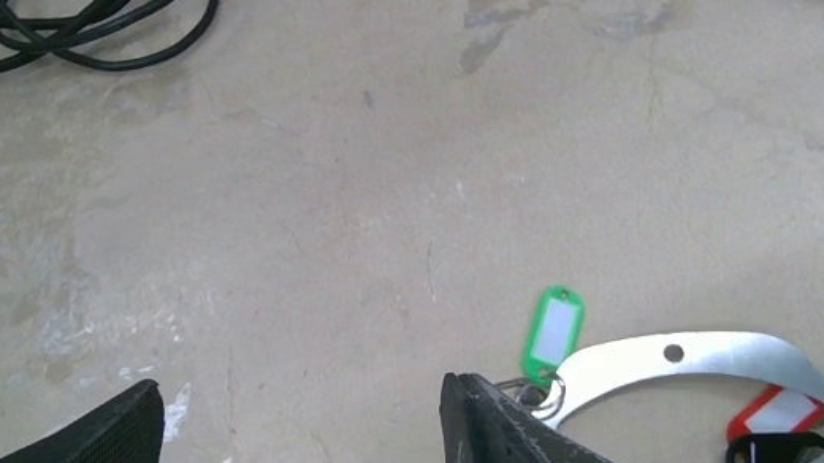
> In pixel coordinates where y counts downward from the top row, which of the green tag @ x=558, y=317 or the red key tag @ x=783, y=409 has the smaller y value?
the green tag
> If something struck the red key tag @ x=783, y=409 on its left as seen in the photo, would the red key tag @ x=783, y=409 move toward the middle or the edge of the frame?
the edge
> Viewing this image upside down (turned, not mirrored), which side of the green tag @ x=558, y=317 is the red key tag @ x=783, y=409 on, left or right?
left
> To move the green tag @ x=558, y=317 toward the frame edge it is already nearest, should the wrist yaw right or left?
left
